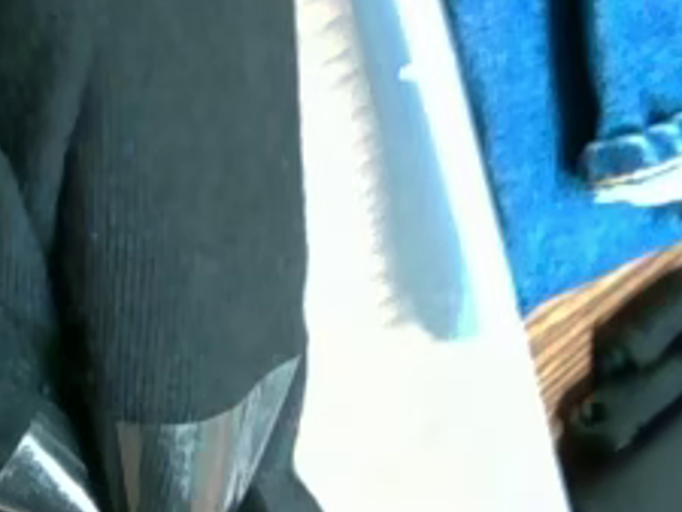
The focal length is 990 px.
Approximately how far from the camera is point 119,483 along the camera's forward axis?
0.08 meters

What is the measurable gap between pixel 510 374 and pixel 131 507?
0.11 m

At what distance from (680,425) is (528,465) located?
241 mm

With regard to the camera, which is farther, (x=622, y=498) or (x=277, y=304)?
(x=622, y=498)

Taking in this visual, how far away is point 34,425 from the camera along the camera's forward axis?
0.08m

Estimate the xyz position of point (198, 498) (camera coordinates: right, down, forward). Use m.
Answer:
(-0.012, 0.020, 0.081)

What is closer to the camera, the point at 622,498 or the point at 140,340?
the point at 140,340

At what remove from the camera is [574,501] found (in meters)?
0.39

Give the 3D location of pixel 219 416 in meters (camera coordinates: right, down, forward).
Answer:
(-0.010, 0.013, 0.084)

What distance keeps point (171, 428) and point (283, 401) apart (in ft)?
0.04

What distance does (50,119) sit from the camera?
0.268 feet

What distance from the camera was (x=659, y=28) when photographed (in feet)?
1.03

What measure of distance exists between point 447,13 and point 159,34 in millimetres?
210

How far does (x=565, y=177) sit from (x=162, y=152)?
25.5 centimetres

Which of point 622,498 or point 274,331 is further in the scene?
point 622,498

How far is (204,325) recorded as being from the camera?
0.09 meters

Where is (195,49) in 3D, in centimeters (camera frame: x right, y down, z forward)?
(-1.3, -1.9, 8.7)

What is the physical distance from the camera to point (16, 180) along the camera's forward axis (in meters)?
0.08

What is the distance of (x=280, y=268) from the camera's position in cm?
9.2

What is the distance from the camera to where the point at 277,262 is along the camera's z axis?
9.1 centimetres

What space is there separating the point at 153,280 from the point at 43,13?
2.5 cm
